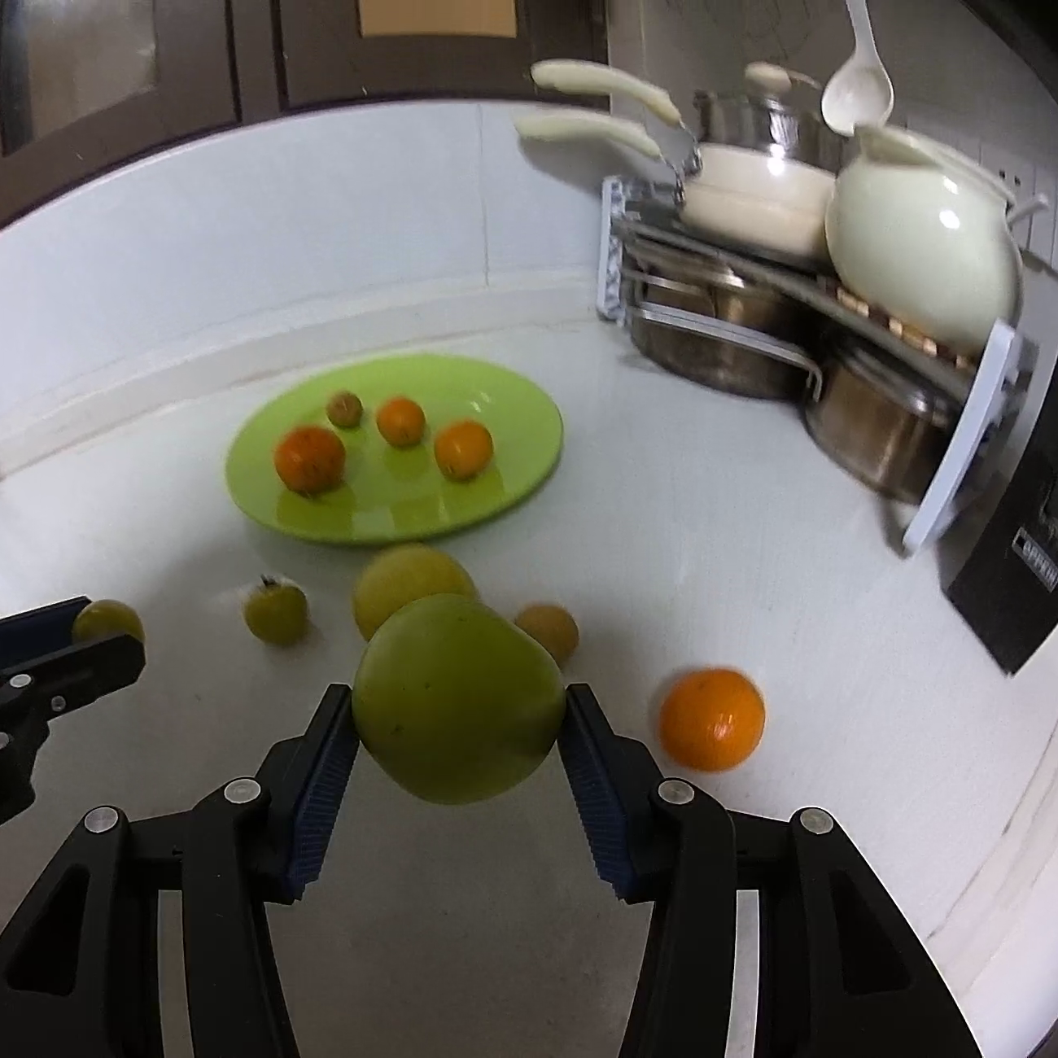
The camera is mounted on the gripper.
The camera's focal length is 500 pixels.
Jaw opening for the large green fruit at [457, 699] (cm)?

About 4.6 cm across.

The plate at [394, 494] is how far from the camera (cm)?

The plate at [394, 494] sits about 29.0 cm away.

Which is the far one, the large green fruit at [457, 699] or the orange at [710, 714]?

The orange, by depth.

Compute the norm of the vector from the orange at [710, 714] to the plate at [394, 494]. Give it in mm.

Somewhere around 207 mm.

